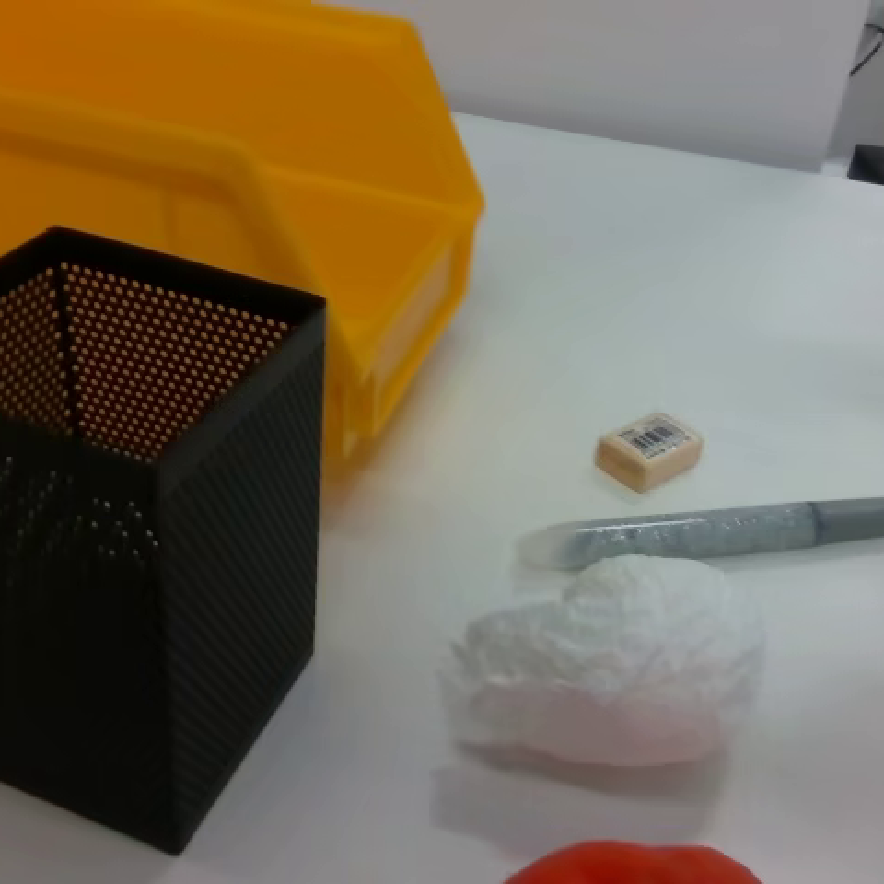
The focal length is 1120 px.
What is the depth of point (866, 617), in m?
0.340
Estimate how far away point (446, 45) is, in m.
0.685
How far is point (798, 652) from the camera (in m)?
0.325
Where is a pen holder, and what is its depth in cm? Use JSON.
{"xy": [58, 625], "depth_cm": 22.6}
